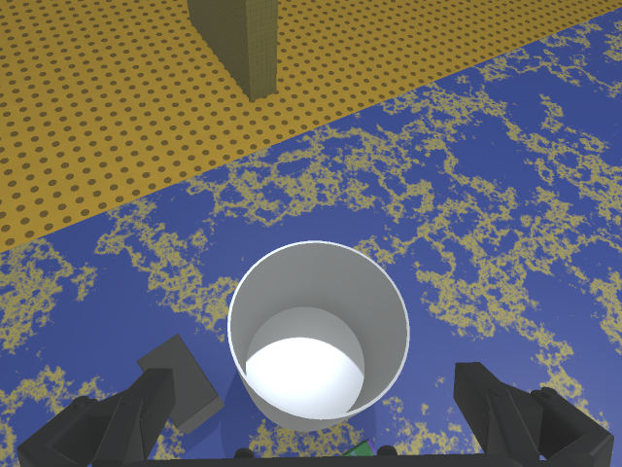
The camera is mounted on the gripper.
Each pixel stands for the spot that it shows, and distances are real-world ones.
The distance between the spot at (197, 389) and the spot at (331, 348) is 12 centimeters.
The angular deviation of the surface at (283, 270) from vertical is 1°.
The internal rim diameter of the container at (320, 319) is 11 centimeters.
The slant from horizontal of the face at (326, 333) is 0°.
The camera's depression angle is 59°.
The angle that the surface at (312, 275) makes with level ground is 88°.
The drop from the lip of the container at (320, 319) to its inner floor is 12 centimeters.
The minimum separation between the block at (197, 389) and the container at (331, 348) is 2 centimeters.
